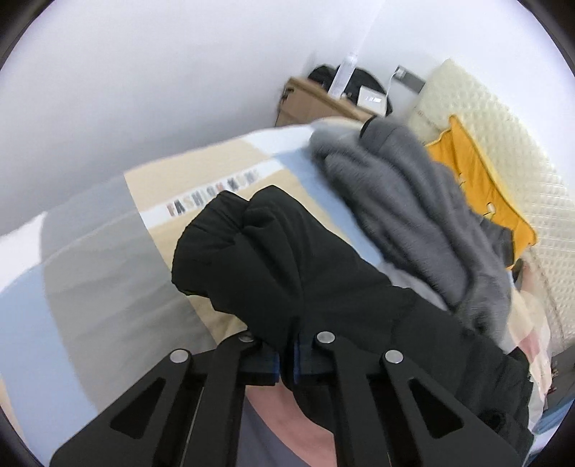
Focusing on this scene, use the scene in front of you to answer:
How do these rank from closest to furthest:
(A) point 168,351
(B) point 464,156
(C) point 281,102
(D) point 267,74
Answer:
(A) point 168,351 → (B) point 464,156 → (D) point 267,74 → (C) point 281,102

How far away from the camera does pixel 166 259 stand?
0.221 metres

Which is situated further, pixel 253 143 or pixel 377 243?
pixel 253 143

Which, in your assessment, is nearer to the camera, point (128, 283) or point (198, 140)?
point (128, 283)

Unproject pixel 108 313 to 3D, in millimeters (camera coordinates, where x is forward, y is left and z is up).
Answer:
(164, 181, -79)

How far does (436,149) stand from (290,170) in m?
0.646

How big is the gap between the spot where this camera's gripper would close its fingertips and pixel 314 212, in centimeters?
21.3

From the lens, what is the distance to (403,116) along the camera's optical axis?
0.864 metres

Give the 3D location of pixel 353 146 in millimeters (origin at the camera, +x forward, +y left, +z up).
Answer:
(333, -115, 149)

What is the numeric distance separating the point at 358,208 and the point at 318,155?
0.115 metres

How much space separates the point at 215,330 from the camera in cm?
19.7

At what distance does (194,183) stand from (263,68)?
705mm

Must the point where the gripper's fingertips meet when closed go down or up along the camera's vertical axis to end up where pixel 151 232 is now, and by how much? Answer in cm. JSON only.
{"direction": "up", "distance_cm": 4.0}

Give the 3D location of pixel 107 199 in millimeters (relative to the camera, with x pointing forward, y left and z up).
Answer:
(230, 244, 51)

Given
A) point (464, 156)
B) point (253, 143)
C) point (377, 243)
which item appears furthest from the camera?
point (464, 156)

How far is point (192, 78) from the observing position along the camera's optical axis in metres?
0.551

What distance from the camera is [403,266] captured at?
318 mm

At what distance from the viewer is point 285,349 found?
0.093 metres

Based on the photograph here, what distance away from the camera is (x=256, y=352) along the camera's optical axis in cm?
8.4

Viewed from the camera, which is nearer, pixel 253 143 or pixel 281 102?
pixel 253 143

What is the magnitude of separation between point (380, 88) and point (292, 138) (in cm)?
77.3

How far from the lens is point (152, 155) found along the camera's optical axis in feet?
2.199

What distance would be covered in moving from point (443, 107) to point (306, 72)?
24.93 inches

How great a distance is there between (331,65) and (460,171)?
0.798 m

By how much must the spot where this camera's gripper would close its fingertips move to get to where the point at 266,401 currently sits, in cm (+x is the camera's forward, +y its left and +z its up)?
(3.7, 1.7, -12.2)

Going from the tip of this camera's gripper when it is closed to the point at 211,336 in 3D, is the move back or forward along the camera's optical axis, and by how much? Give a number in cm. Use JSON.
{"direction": "forward", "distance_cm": 6.2}

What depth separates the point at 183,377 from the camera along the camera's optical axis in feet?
0.187
